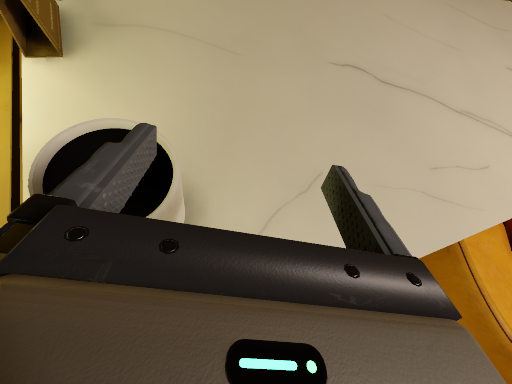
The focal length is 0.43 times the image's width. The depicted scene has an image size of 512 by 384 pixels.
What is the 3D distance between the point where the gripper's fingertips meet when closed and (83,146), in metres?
0.206

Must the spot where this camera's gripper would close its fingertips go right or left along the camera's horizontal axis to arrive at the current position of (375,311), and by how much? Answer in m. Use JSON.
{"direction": "right", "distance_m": 0.036}

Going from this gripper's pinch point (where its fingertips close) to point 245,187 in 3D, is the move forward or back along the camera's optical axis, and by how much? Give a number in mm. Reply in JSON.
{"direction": "forward", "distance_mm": 254}

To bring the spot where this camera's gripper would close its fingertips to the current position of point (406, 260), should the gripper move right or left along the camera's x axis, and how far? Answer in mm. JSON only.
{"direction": "right", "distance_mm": 55}

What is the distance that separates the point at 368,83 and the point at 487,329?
2.005 ft

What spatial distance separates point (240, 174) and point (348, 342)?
372 mm

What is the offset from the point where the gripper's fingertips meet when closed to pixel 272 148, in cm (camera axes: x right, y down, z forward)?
(3.8, -6.3, 30.0)

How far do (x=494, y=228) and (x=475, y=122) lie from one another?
0.516 metres

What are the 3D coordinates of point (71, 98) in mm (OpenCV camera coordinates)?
(-310, -157, 394)

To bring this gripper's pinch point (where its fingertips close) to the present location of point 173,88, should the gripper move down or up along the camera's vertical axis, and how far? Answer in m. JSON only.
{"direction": "up", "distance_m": 0.178}

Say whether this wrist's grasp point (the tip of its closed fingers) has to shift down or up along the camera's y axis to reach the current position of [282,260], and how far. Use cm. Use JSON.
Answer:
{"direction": "down", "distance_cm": 3.9}

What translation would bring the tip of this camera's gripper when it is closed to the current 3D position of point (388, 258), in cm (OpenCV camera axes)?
(4.8, 4.2, -7.6)

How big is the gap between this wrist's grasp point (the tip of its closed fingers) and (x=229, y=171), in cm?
26.3

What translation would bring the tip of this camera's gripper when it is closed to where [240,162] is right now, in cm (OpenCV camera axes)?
(-2.2, -3.2, 27.1)

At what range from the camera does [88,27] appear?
1.509 ft

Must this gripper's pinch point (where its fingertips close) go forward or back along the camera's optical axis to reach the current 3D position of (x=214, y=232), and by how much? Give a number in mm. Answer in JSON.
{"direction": "back", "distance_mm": 86}

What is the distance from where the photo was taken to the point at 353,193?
5.14 inches

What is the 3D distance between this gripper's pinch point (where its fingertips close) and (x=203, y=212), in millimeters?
239

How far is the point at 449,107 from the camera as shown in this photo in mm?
645

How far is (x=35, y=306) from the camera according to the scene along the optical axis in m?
0.041
